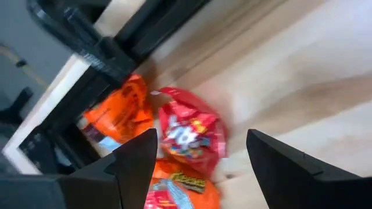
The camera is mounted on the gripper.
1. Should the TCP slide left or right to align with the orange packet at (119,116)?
left
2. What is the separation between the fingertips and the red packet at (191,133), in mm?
8mm
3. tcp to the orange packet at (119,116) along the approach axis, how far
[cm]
1.7cm
